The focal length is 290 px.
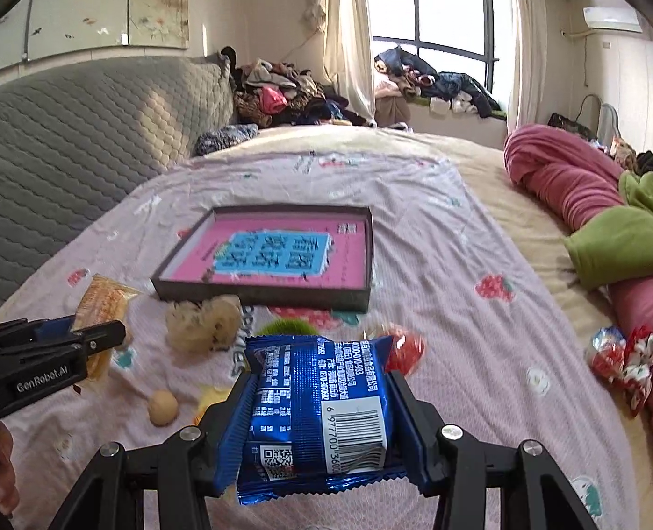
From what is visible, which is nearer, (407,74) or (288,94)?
(288,94)

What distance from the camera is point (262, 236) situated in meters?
0.483

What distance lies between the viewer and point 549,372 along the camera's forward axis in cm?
22.8

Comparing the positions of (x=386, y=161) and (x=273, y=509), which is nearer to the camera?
(x=273, y=509)

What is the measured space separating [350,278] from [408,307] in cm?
9.0

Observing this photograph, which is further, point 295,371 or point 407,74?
point 407,74

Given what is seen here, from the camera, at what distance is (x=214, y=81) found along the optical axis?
134.8cm

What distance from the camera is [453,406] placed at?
216mm

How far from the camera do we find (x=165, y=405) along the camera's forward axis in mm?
208

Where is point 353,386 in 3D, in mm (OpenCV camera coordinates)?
(10, 45, 99)

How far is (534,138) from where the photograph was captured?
64.8 centimetres

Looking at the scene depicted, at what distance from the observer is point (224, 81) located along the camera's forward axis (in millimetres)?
1388

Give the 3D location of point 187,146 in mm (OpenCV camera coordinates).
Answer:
(-633, -572, 1146)

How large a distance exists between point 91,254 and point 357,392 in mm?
639

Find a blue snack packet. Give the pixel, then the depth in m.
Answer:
(320, 406), 0.092 m

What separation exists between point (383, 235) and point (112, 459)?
46.4 cm

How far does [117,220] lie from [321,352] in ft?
2.382

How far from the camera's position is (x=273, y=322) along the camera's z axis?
291 mm
